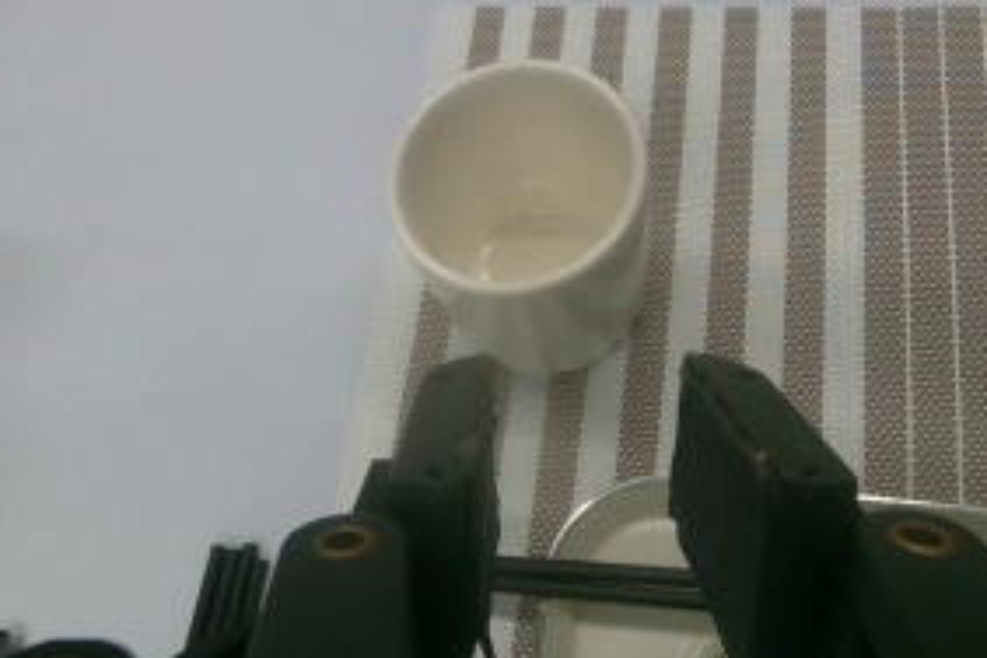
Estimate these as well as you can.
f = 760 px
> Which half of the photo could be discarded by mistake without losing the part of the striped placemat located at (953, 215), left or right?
left
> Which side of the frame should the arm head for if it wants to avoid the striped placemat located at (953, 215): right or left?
left
